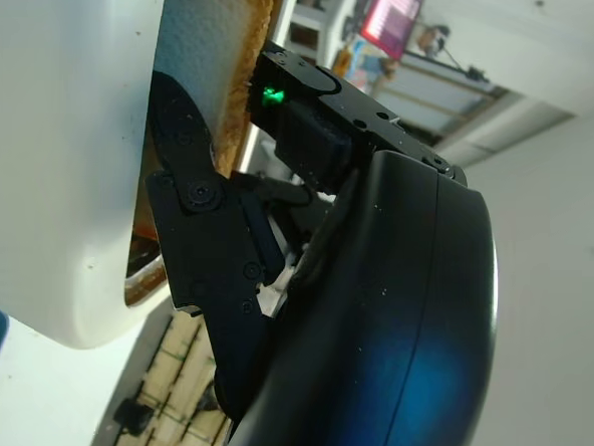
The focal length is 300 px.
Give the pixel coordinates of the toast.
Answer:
[217,34]

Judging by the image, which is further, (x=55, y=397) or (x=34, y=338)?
(x=55, y=397)

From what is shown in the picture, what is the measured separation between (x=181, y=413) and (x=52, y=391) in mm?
3549

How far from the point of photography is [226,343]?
0.068 m

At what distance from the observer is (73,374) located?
38.8 cm

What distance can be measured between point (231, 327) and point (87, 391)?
0.553 m

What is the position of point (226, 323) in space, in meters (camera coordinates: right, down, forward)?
(-0.016, 0.023, 0.069)

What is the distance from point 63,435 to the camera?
43.9cm

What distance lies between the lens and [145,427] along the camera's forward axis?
10.146 ft

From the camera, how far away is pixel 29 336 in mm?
277

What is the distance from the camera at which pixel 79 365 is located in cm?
39.1

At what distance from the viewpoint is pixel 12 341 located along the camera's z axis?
0.844ft

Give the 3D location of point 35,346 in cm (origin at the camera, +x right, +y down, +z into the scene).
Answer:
(-26.7, 12.6, 29.0)

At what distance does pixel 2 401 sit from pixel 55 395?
10.4 centimetres

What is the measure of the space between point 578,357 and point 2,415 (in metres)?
3.074

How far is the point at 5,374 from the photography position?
0.871 ft
